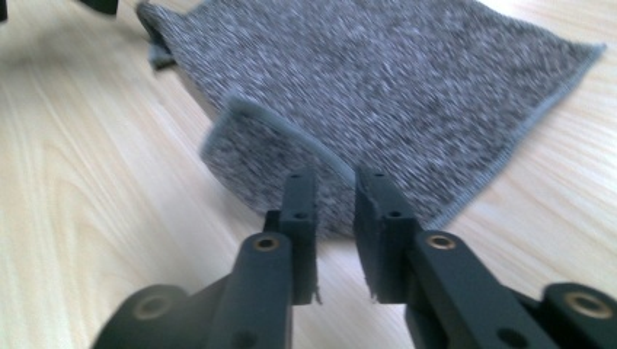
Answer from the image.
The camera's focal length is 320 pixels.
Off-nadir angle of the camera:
35 degrees
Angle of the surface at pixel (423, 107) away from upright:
86 degrees
